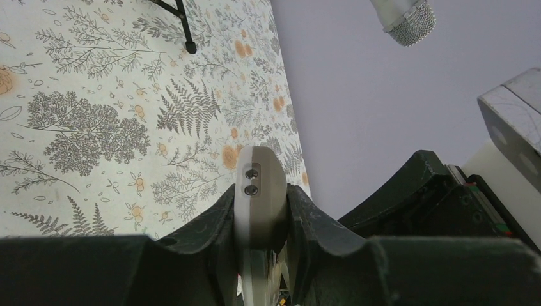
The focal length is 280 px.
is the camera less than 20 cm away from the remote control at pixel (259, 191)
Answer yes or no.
Yes.

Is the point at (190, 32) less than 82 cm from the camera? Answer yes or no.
Yes.

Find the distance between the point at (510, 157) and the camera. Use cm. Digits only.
13

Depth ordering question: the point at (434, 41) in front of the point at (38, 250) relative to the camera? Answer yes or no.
No.

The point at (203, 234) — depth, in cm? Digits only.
8

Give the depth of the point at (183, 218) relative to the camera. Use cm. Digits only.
39

